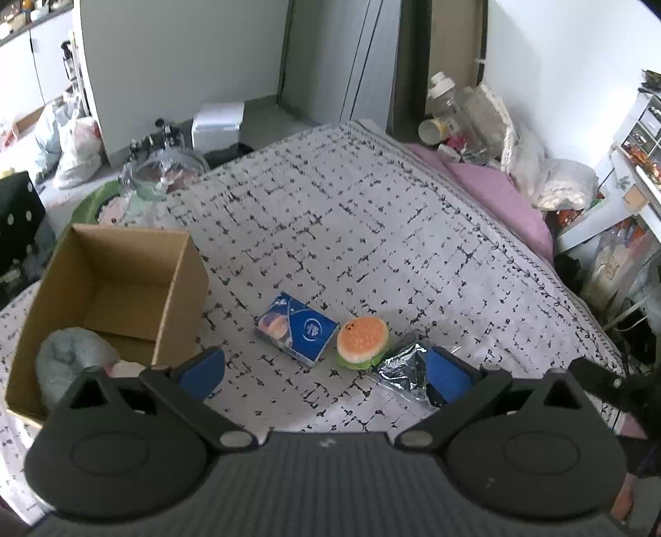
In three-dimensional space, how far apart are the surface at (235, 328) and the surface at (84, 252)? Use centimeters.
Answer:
Roughly 19.7 centimeters
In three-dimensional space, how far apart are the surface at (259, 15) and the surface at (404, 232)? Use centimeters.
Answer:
Roughly 126.2 centimeters
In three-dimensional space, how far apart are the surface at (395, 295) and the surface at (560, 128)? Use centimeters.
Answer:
Roughly 76.4 centimeters
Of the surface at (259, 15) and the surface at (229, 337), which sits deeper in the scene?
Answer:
The surface at (259, 15)
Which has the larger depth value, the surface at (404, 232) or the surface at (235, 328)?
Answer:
The surface at (404, 232)
